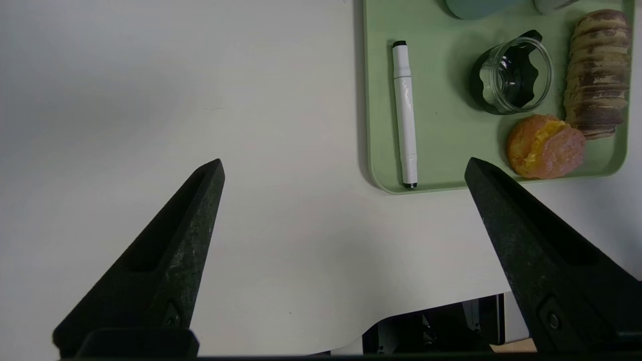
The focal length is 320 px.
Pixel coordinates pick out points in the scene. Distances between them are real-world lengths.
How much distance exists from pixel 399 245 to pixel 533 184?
0.198m

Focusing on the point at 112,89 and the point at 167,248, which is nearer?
the point at 167,248

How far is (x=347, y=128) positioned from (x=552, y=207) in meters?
0.300

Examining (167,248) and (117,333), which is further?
(167,248)

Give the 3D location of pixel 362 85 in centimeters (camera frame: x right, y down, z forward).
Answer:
(4.8, -9.8, 34.4)

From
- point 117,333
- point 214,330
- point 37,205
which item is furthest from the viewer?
point 214,330

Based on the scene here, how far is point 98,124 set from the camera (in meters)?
0.284

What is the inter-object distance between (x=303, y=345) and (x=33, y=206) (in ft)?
0.938

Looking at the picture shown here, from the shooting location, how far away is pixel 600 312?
65 millimetres

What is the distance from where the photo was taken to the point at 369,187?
0.354 meters

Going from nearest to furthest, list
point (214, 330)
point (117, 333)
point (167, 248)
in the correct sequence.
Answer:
point (117, 333) → point (167, 248) → point (214, 330)

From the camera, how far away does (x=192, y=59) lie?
11.81 inches

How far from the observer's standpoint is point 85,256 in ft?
0.947

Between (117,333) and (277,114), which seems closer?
(117,333)

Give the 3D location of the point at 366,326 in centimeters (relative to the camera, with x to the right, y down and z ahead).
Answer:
(5.6, 16.8, 36.5)

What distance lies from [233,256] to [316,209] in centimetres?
9.6

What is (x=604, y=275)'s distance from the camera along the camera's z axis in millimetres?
73

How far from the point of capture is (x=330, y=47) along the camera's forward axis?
0.332 m

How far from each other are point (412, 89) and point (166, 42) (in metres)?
0.251

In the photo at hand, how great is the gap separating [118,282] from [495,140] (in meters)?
0.411

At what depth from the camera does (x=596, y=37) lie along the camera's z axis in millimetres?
378

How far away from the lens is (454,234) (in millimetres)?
385

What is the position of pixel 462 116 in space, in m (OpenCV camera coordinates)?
(0.167, -0.072, 0.372)
